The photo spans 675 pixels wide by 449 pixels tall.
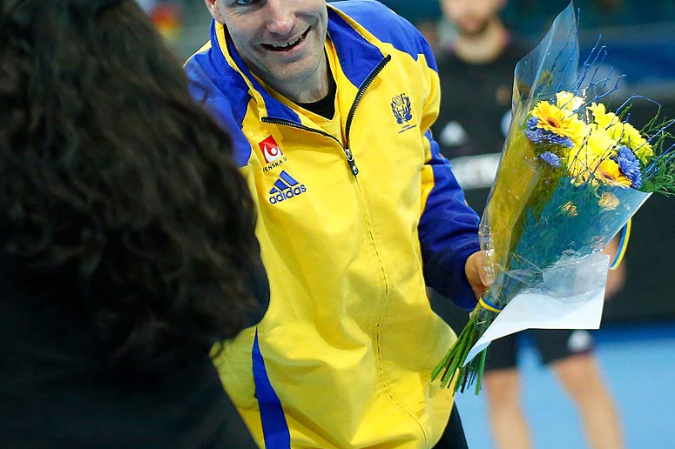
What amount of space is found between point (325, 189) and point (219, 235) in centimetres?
83

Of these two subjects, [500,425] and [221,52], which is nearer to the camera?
[221,52]

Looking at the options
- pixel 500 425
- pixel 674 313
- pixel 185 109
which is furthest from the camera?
pixel 674 313

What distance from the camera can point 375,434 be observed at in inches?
117

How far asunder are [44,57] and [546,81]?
3.90 ft

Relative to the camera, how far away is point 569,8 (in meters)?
2.95

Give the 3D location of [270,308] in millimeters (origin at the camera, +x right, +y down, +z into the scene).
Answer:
(-121, 150, 2894)

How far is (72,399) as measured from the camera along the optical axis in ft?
6.81

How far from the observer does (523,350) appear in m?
10.4

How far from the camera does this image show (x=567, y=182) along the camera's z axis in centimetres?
295

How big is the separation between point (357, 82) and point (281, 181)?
0.27 metres

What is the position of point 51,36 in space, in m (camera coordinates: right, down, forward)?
(-0.37, -0.25, 2.08)

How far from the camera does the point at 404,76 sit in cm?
317

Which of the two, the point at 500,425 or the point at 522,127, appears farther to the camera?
the point at 500,425

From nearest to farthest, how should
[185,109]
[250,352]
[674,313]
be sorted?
[185,109] < [250,352] < [674,313]

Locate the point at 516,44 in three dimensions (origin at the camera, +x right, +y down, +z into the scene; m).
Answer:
(0.71, -0.72, 6.42)

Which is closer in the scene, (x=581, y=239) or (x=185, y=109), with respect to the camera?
(x=185, y=109)

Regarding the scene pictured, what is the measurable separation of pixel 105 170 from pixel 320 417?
1011mm

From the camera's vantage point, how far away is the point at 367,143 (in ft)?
9.96

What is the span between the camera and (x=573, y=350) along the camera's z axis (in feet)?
19.8

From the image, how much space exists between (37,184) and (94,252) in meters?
0.11

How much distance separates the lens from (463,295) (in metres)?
3.16

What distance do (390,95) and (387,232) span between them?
0.29 metres
